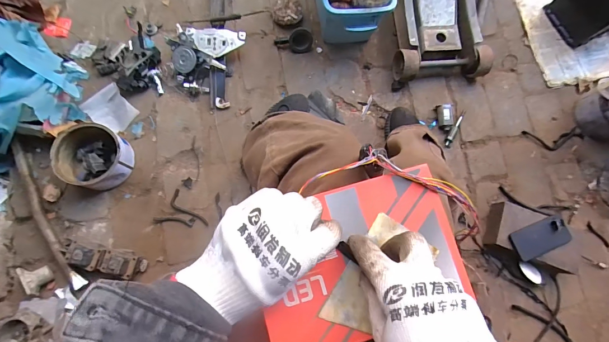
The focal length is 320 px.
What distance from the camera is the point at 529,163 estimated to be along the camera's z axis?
35.25 inches

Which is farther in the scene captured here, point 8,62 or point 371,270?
point 8,62

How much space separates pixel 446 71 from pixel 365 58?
0.786 ft

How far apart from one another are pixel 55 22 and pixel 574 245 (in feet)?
5.009

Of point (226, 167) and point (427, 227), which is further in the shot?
point (226, 167)

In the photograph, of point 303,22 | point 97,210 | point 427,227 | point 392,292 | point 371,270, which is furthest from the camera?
point 303,22

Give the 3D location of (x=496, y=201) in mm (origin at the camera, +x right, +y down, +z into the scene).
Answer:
(524, 83, 868)

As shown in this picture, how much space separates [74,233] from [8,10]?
25.21 inches

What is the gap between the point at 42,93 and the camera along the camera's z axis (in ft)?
2.613

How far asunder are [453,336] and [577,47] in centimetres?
110.6

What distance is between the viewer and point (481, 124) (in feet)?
2.948

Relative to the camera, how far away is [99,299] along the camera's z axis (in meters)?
0.224

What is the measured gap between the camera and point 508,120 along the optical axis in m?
0.911

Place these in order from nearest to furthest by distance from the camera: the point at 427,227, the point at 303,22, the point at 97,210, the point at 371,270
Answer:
the point at 371,270 < the point at 427,227 < the point at 97,210 < the point at 303,22

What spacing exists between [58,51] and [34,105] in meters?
0.213

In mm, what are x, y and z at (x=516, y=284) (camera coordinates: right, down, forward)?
(558, 299, 837)

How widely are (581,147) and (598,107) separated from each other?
113 mm

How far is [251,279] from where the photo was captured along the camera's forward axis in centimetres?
25.5

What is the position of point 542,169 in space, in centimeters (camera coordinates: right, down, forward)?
(67.0, -0.6, 89.6)

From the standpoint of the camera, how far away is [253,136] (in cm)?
71.5

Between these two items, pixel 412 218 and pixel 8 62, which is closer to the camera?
pixel 412 218

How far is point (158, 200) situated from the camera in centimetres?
83.3

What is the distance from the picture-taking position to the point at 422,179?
33.7cm
